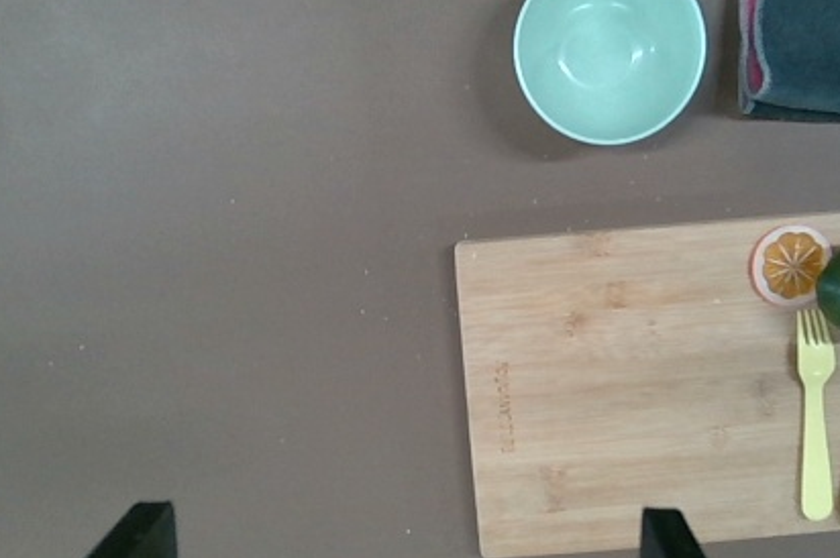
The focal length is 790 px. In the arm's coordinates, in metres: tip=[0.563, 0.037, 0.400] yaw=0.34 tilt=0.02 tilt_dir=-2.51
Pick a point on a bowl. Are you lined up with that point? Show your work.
Bowl: pixel (610, 41)
Going straight down, the gripper lands at: (454, 258)
Offset right in the picture: about 0.106 m
Offset up in the picture: about 0.145 m
Picture right, in the arm's axes = (cos(yaw), sin(yaw)) = (cos(0.34), sin(0.34)) = (0.943, 0.333)
Picture up, in the arm's axes = (-sin(yaw), cos(yaw)) = (-0.333, 0.943)
Move = offset right * picture right + offset up * picture up = 0.106 * (0.943, 0.333) + 0.145 * (-0.333, 0.943) = (0.052, 0.172) m
New position = tip + move = (0.563, 0.037) + (0.052, 0.172) = (0.615, 0.209) m
Distance to move = sqrt(0.052^2 + 0.172^2) = 0.180 m
Lined up (within 0.02 m)? 0.180 >= 0.02, so no
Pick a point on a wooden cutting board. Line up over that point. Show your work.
Wooden cutting board: pixel (633, 379)
Going straight down, the gripper lands at: (454, 258)
Offset right in the picture: about 0.125 m
Offset up in the picture: about -0.090 m
Picture right, in the arm's axes = (cos(yaw), sin(yaw)) = (cos(0.34), sin(0.34)) = (0.943, 0.333)
Picture up, in the arm's axes = (-sin(yaw), cos(yaw)) = (-0.333, 0.943)
Move = offset right * picture right + offset up * picture up = 0.125 * (0.943, 0.333) + (-0.090) * (-0.333, 0.943) = (0.148, -0.043) m
New position = tip + move = (0.563, 0.037) + (0.148, -0.043) = (0.711, -0.006) m
Distance to move = sqrt(0.148^2 + (-0.043)^2) = 0.154 m
Lined up to begin with (within 0.02 m)? 0.154 >= 0.02, so no
